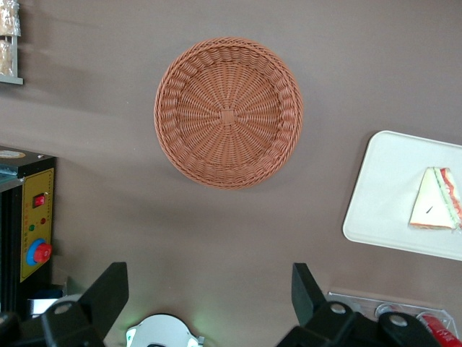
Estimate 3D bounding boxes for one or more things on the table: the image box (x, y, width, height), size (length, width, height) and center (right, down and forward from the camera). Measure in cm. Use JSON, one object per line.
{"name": "round wicker basket", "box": [154, 38, 148, 151], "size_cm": [28.4, 28.3, 5.9], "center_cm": [-0.4, -11.6, 58.1]}

